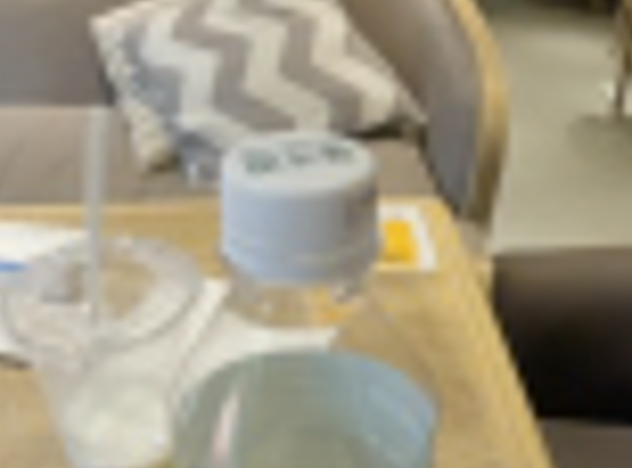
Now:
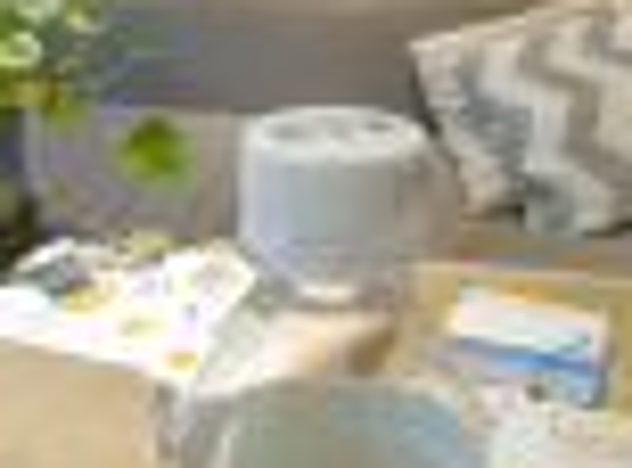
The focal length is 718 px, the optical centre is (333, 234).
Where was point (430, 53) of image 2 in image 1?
[107, 28]
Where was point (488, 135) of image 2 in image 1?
[152, 98]
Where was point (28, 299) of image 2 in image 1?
out of view
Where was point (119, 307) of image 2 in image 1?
out of view
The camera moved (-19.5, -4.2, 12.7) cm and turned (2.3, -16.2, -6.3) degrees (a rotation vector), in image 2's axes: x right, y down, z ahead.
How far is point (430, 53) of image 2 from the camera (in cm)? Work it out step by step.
Match in image 1: (107, 28)
Lens distortion: too large to triangulate
Depth ≈ 129.3 cm
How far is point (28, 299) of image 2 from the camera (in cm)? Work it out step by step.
Match in image 1: out of view, so can't triangulate
Depth ≈ 49.5 cm
